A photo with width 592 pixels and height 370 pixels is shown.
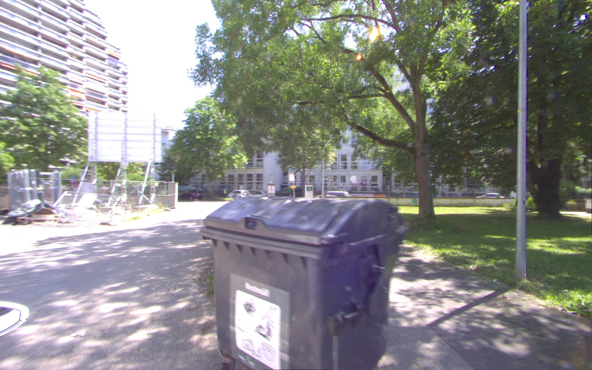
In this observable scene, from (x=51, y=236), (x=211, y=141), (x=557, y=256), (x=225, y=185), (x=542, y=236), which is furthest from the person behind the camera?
(x=225, y=185)

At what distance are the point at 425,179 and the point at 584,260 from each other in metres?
5.62

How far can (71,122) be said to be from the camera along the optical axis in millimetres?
25531

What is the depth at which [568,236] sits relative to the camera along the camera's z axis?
8.39m

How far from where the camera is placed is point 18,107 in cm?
2430

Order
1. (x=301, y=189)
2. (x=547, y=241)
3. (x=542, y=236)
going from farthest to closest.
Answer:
1. (x=301, y=189)
2. (x=542, y=236)
3. (x=547, y=241)

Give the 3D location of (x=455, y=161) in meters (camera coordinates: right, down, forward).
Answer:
(7.54, -1.34, 14.37)

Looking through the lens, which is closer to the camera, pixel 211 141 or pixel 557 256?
pixel 557 256

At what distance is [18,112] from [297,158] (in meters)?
22.3

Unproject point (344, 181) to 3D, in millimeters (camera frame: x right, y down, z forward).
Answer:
(8865, -1604, 55761)

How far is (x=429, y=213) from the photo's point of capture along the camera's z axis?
10764 millimetres

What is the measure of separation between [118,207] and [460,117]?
21.3 metres

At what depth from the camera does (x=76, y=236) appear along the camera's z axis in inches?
403

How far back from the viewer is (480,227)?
33.3ft

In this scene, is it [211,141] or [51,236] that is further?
[211,141]

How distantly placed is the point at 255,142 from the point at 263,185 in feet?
130

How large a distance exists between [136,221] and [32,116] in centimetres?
1772

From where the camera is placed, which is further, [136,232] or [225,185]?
[225,185]

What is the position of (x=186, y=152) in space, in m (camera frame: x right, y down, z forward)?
(-14.42, -4.85, 39.67)

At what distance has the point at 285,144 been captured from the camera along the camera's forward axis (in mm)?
17286

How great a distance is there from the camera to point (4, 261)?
262 inches

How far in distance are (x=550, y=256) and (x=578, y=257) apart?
1.80 ft

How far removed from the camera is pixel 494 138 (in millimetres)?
15605
